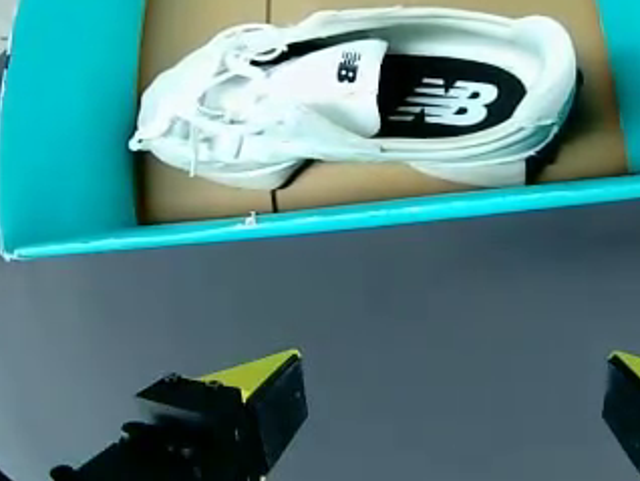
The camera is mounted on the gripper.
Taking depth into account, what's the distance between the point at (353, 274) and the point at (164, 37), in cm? My estimate is 27.1 centimeters.
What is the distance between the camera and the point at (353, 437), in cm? 31.5 centimeters, roughly.
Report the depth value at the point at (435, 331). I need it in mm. Estimated at 285 millimeters.
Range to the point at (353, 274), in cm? I'd say 30.1 centimeters.
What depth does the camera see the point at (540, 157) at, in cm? Close to 24.7 centimeters.
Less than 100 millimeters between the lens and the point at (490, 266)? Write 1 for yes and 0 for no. 0
